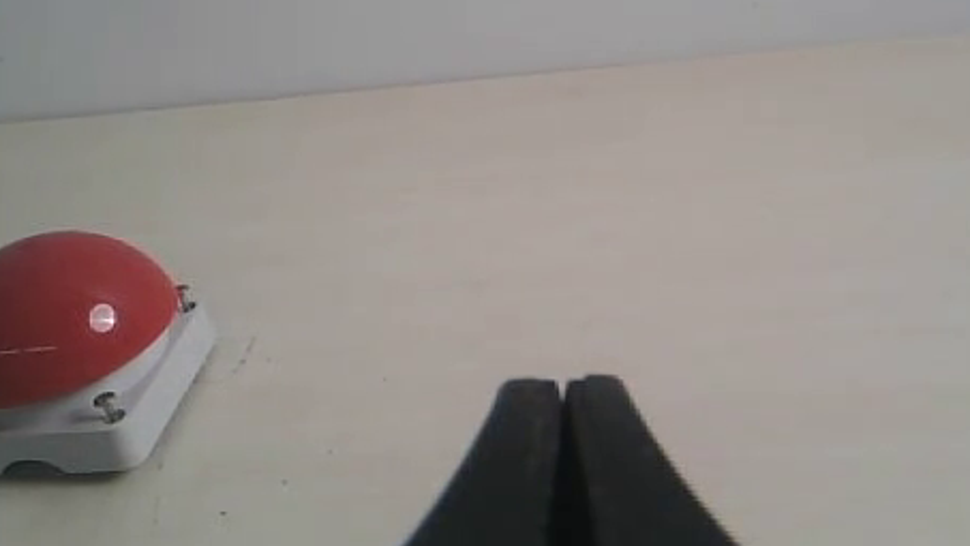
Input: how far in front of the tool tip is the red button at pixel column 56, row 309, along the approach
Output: 0.248 metres.
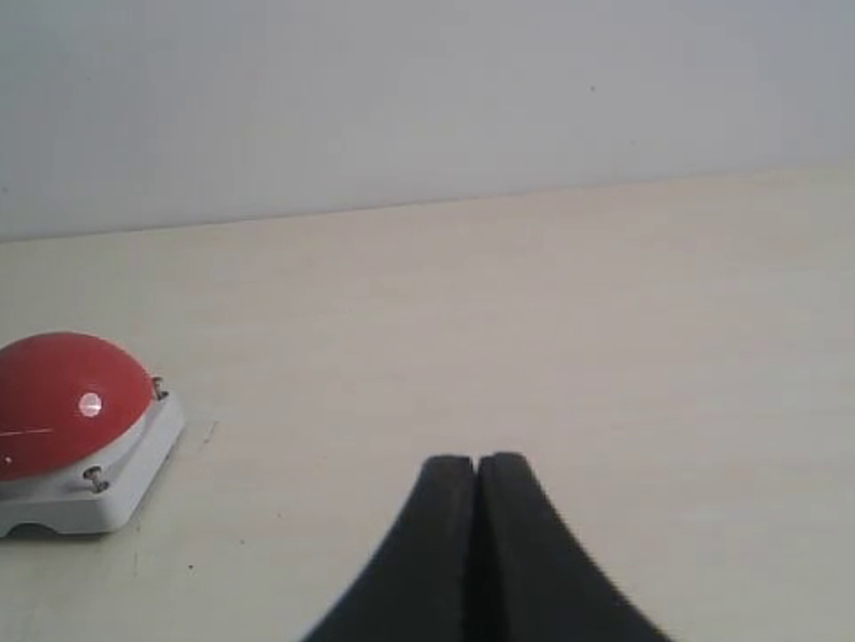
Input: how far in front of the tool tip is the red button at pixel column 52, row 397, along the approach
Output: 0.247 metres.
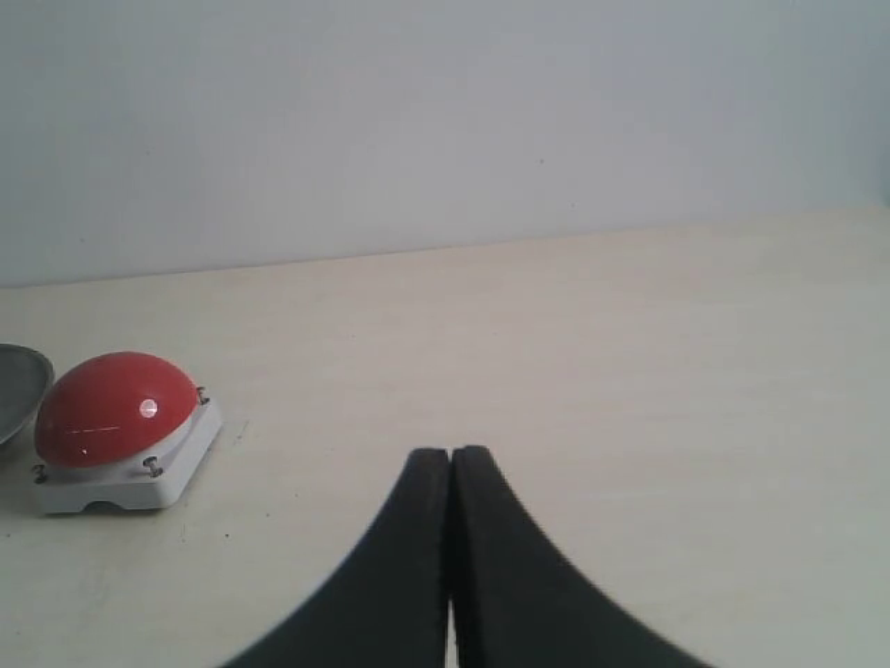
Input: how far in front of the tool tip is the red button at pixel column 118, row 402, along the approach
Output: 0.247 metres.
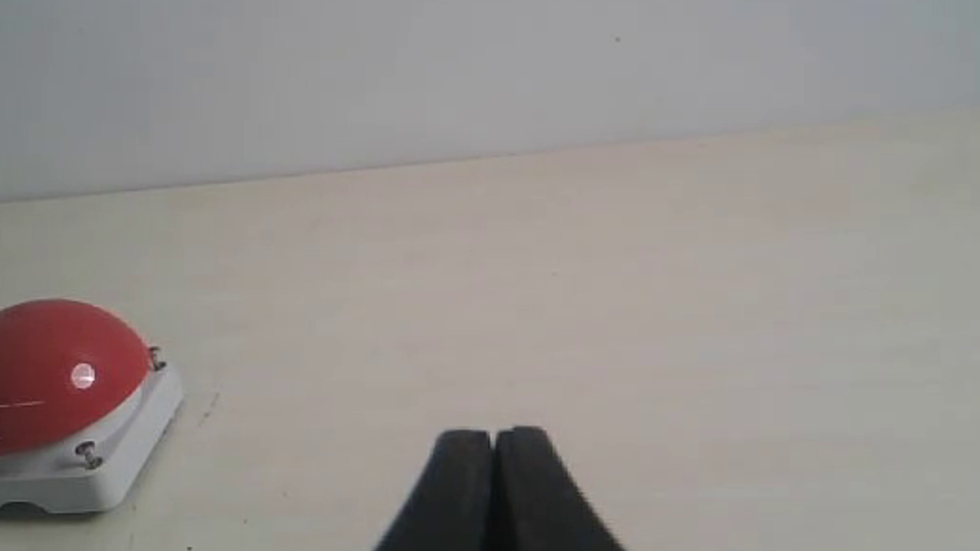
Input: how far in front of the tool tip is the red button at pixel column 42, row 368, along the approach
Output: 0.247 metres.
